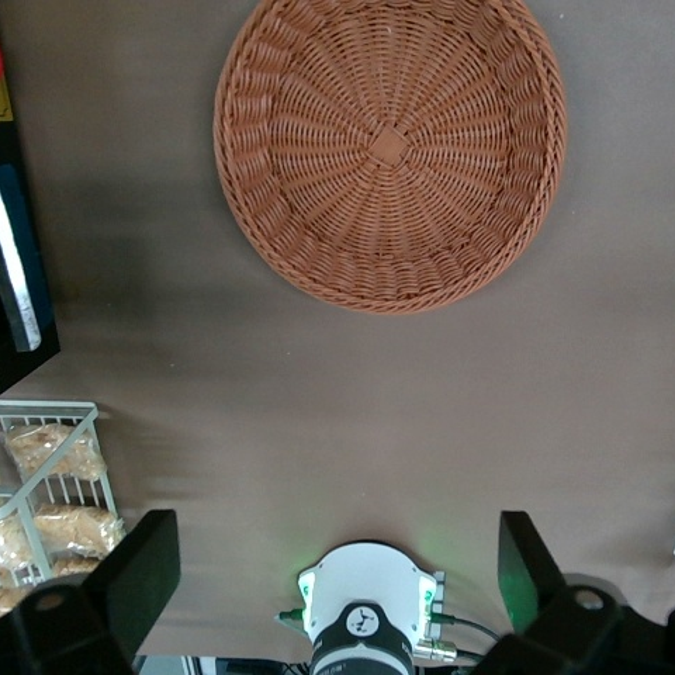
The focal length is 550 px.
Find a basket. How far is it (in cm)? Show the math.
Position in the image: (390, 132)
Opposite edges: (217, 156), (563, 156)
Size in pixels = 563 - 217 = 346 px
Physical size ≈ 29.2 cm
Distance = focal length * physical size / size in pixels = 550 * 29.2 / 346 = 46.4 cm
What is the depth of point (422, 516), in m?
0.703
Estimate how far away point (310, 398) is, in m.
0.631
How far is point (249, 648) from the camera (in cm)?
83.4
